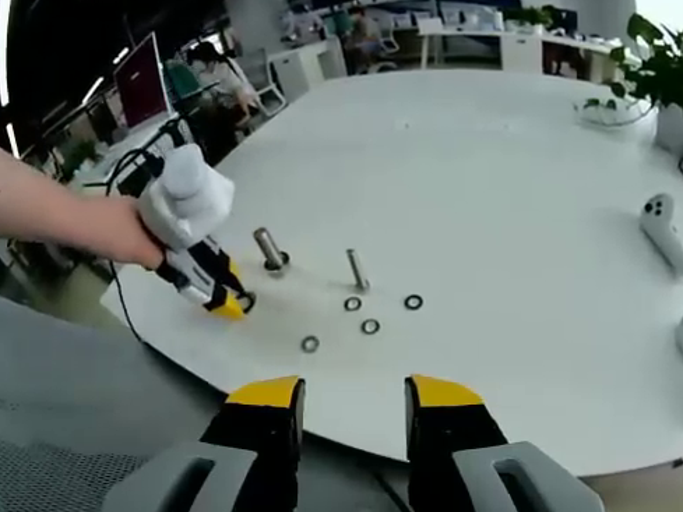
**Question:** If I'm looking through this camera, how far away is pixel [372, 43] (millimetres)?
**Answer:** roughly 3406 millimetres

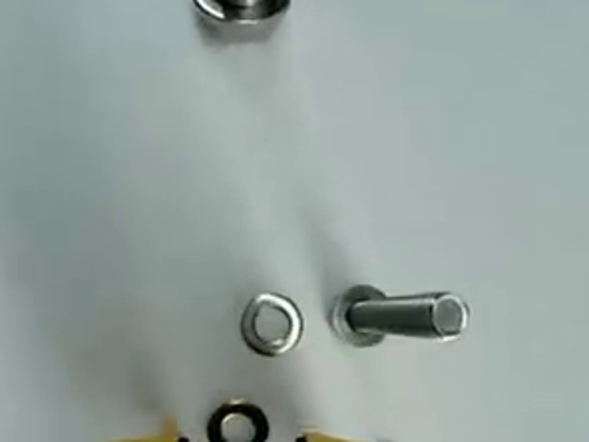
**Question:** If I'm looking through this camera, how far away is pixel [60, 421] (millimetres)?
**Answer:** roughly 106 millimetres

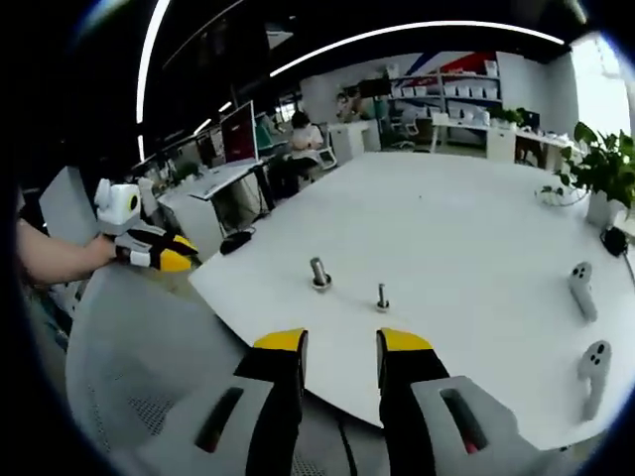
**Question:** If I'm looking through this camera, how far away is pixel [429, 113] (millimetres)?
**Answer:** roughly 3903 millimetres

